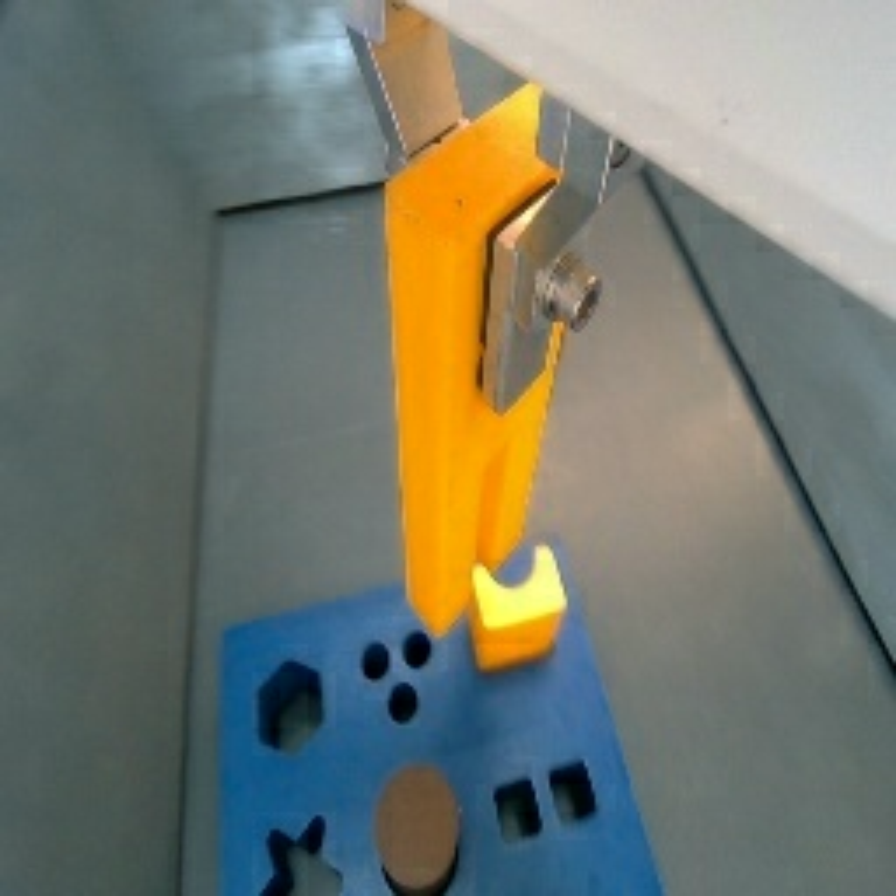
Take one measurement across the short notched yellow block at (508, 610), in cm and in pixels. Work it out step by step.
True span ≈ 5.0 cm
Endpoints: (475, 617), (564, 599)
Apparent span = sqrt((564 - 475)^2 + (617 - 599)^2) = 91 px
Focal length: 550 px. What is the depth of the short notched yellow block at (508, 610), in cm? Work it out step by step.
Distance = focal length * true span / apparent span = 550 * 5.0 / 91 = 30.2 cm
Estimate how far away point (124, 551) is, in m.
0.38
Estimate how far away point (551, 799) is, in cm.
30.7
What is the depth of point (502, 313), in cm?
12.1
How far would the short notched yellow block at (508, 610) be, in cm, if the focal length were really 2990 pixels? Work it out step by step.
Distance = focal length * true span / apparent span = 2990 * 5.0 / 91 = 164.3 cm
